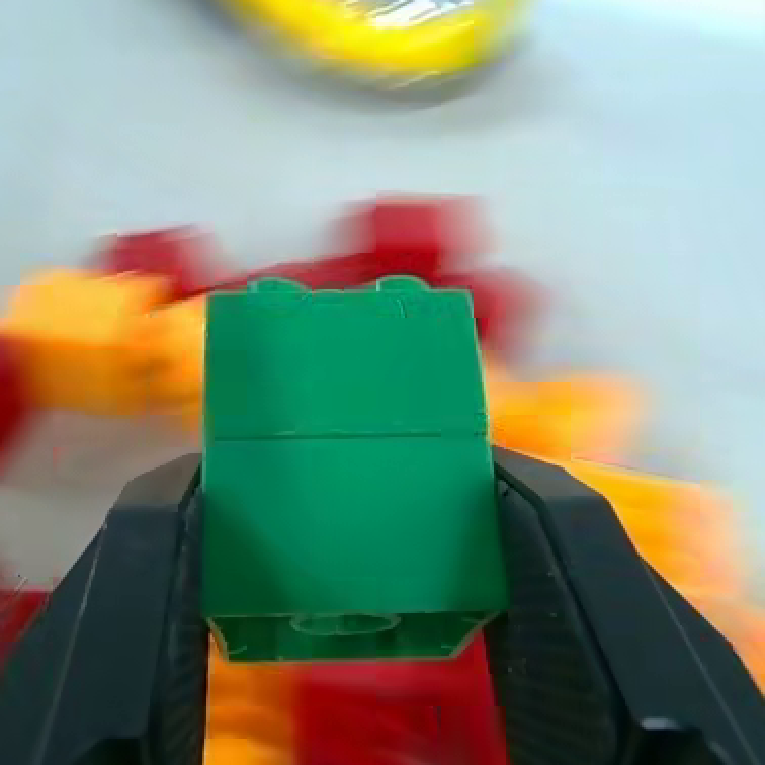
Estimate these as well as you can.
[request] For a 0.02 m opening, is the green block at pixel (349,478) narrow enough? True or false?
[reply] false
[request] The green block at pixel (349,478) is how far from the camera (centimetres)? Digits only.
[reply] 8.8
